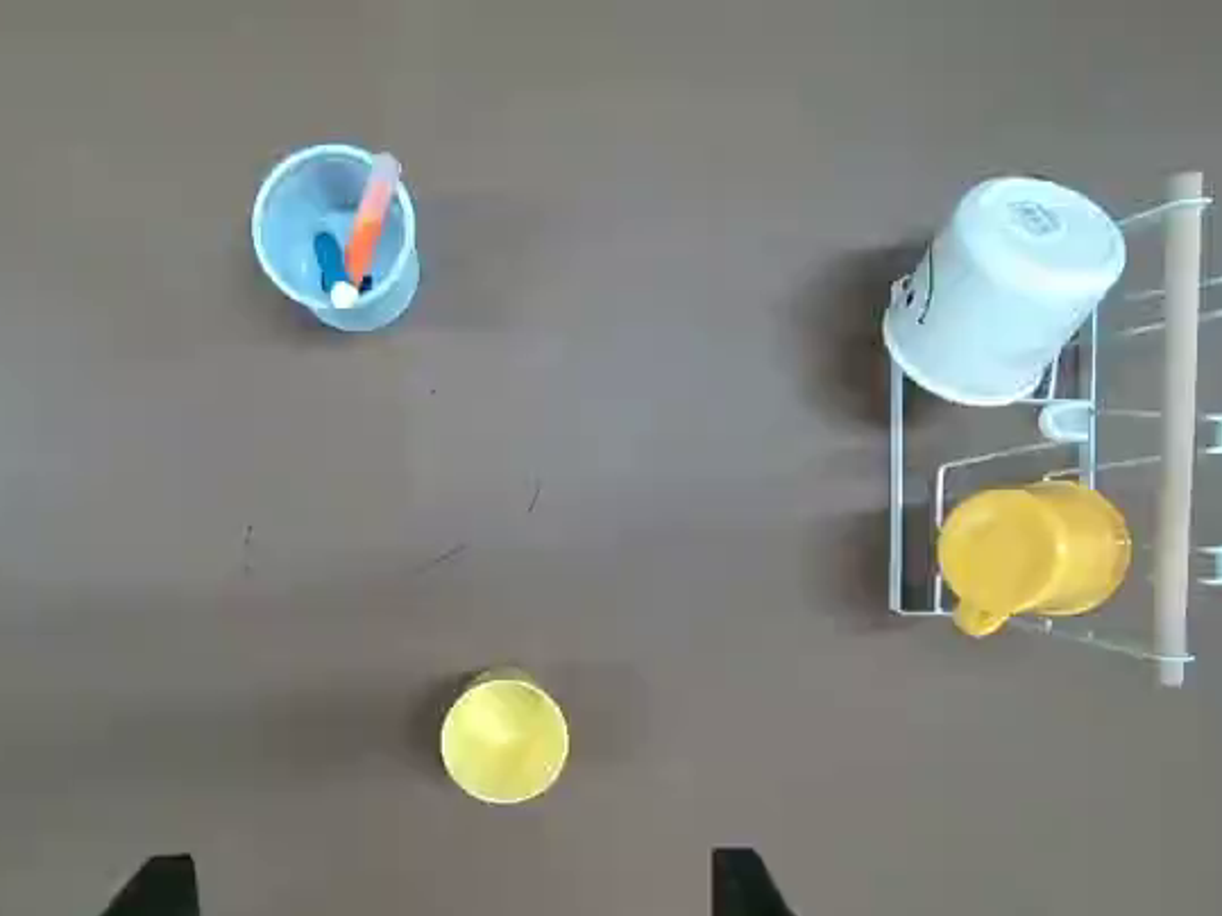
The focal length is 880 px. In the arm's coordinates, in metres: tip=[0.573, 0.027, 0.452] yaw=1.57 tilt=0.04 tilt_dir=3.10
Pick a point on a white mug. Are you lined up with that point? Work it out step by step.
White mug: at (1007, 298)
Where the gripper would land: (499, 580)
Gap right in the image ≈ 0.258 m
Gap up in the image ≈ 0.158 m
Image right, in the arm's axes = (cos(yaw), sin(yaw)) = (cos(1.57), sin(1.57)) = (0.001, 1.000)
Image up, in the arm's axes = (-sin(yaw), cos(yaw)) = (-1.000, 0.001)
Move = gap right × image right + gap up × image up = 0.258 × (0.001, 1.000) + 0.158 × (-1.000, 0.001) = (-0.158, 0.258) m
Target = tip + move = (0.573, 0.027) + (-0.158, 0.258) = (0.415, 0.285) m
Length of the move = √((-0.158)² + 0.258²) = 0.303 m
Lined up (within 0.02 m)? 0.303 ≥ 0.02, so no
